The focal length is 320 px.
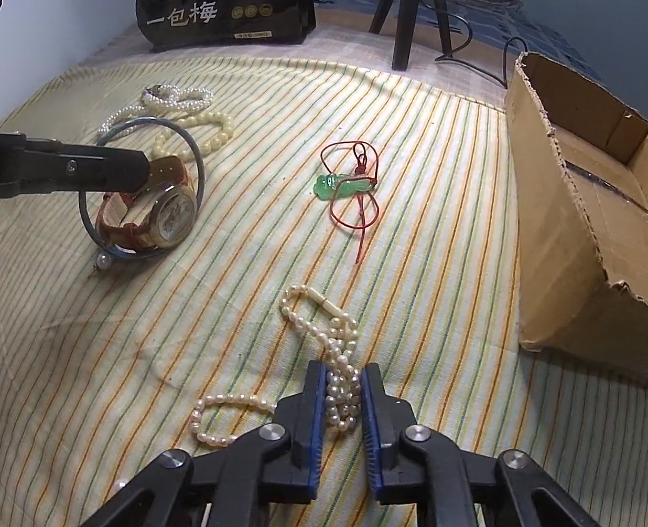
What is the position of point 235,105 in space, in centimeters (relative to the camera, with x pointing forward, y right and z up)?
(22.5, -7.0, 12.4)

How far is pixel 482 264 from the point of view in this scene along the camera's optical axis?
14.7 cm

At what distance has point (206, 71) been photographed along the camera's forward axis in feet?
0.874

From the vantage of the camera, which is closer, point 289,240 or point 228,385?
point 228,385

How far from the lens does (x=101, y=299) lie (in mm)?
136

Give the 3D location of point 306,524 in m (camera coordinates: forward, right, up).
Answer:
(0.089, -0.007, -0.094)

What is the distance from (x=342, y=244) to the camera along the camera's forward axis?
152 millimetres

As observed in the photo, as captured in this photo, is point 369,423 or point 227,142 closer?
point 369,423

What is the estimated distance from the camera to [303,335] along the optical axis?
129mm

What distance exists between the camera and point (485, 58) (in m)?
0.331

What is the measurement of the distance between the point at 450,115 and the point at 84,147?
24.4 centimetres

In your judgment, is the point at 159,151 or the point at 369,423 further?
the point at 159,151

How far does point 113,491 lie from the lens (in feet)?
0.291

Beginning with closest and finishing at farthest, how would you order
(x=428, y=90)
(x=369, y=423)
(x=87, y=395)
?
(x=369, y=423)
(x=87, y=395)
(x=428, y=90)

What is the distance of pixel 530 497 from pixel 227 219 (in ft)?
0.546

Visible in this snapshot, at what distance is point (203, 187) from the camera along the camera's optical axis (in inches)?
6.65

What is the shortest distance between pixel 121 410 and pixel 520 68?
30.4cm

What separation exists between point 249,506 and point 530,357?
0.132 m

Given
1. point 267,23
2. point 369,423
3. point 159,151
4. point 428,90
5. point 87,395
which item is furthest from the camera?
point 267,23

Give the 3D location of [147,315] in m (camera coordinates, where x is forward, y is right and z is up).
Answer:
(0.133, -0.082, -0.023)

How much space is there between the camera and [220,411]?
0.112 meters

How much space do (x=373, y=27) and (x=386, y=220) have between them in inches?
13.73

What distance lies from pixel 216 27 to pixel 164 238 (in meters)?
0.327
